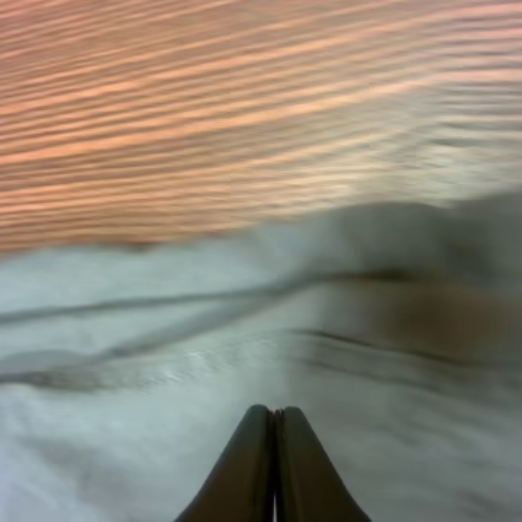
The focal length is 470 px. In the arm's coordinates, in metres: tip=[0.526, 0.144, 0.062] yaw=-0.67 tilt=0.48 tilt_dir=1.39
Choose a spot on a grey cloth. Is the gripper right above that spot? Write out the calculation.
Grey cloth: at (39, 379)
Going straight down, the gripper lands at: (320, 359)
Gap right in the image ≈ -0.115 m
Gap up in the image ≈ -0.016 m
Image right, in the arm's axes = (cos(yaw), sin(yaw)) = (cos(-0.67), sin(-0.67)) = (0.784, -0.621)
Image up, in the arm's axes = (-sin(yaw), cos(yaw)) = (0.621, 0.784)
Move = gap right · image right + gap up · image up = -0.115 · (0.784, -0.621) + (-0.016) · (0.621, 0.784) = (-0.100, 0.059) m
Goal = tip + move = (0.526, 0.144) + (-0.100, 0.059) = (0.426, 0.203) m
Length of the move = √((-0.100)² + 0.059²) = 0.116 m
Lined up (within 0.02 m)? 0.116 ≥ 0.02, so no
